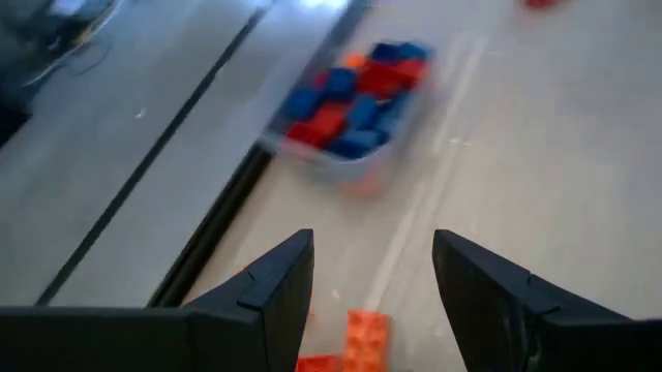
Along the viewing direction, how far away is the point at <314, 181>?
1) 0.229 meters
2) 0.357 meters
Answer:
2)
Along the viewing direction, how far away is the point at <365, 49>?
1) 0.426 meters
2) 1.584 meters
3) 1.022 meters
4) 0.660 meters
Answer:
1)
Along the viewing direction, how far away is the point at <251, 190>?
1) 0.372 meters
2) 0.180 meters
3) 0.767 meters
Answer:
1)
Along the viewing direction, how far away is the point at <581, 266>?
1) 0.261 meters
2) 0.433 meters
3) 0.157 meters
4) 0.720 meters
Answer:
1)
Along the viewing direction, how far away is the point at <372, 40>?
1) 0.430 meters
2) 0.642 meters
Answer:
1)
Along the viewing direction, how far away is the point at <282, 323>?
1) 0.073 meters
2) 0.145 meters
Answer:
1)
